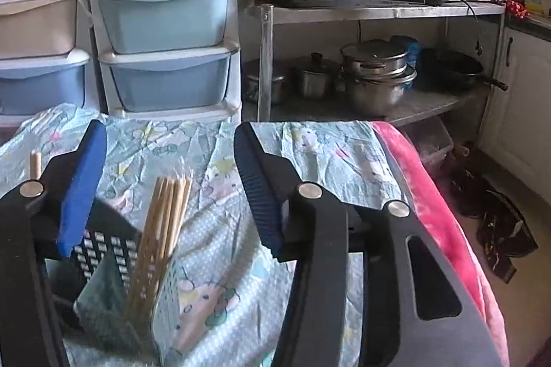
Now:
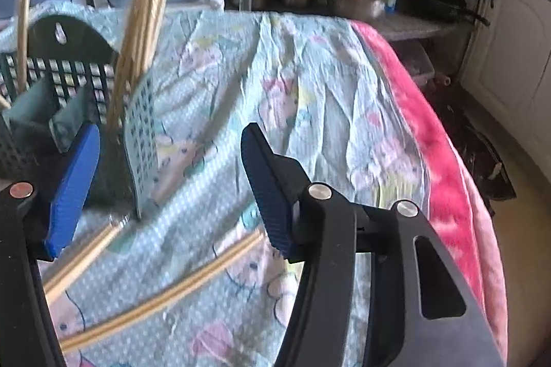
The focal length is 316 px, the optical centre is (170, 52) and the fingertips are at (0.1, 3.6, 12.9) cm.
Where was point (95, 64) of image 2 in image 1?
[116, 237]
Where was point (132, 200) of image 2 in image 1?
[155, 353]
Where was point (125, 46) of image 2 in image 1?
[149, 226]
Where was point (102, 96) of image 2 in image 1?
[125, 267]
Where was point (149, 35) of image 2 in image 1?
[174, 221]
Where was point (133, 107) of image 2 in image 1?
[158, 285]
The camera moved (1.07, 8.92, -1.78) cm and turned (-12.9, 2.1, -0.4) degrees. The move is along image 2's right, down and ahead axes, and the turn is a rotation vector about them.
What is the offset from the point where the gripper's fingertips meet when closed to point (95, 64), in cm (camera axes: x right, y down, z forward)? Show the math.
In image 1: (116, 237)
Lens distortion: too large to triangulate
Depth ≈ 27.5 cm
Right of the camera ≈ -6.7 cm
Down from the camera ≈ 1.1 cm
Offset = (right, down, depth) - fingertips = (-6.7, 1.1, 27.5) - (0.1, 3.6, 12.9) = (-6.8, -2.5, 14.6) cm
Between the fingers? no
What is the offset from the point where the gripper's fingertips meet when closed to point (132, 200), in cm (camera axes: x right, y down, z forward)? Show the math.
In image 1: (155, 353)
Lens distortion: too large to triangulate
Depth ≈ 24.7 cm
Right of the camera ≈ -3.2 cm
Down from the camera ≈ 12.7 cm
Offset = (right, down, depth) - fingertips = (-3.2, 12.7, 24.7) - (0.1, 3.6, 12.9) = (-3.3, 9.1, 11.8) cm
Between the fingers? no
